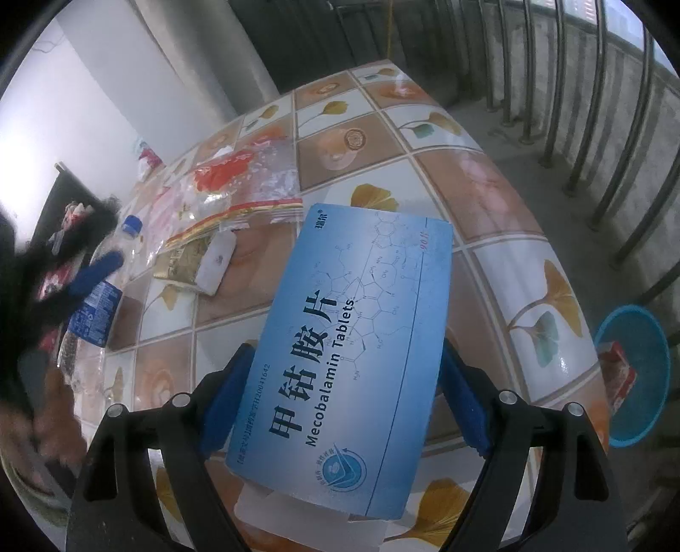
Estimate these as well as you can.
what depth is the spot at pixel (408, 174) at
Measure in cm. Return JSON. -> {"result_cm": 15.8}
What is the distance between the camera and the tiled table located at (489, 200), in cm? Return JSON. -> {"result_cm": 13.1}
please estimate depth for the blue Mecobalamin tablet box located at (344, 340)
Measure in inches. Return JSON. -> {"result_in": 3.5}
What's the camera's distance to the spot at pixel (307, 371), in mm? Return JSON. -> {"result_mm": 85}
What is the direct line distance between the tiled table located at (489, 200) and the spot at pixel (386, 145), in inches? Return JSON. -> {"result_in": 3.6}
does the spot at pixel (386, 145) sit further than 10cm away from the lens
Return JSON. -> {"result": true}
